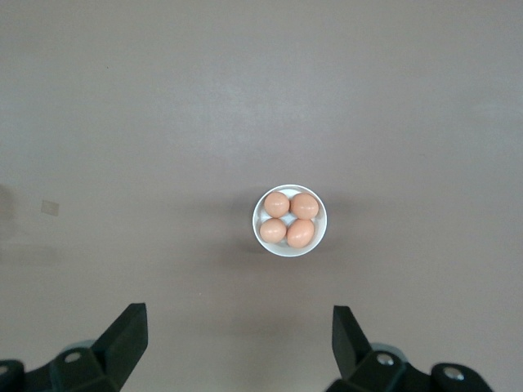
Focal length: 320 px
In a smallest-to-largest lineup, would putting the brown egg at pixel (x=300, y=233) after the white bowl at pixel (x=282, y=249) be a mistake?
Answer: Yes.
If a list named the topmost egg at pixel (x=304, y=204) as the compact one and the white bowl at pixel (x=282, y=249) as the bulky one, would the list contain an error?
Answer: No.
